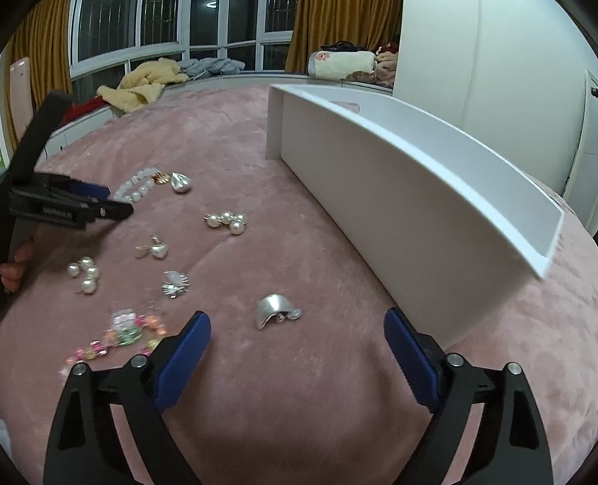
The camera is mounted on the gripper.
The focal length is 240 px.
far object the point at (177,178) vs the point at (265,373):
point at (177,178)
the point at (238,82) distance from viewpoint (m):
1.61
the point at (355,47) compared to the point at (431,80), nearer:
point at (431,80)
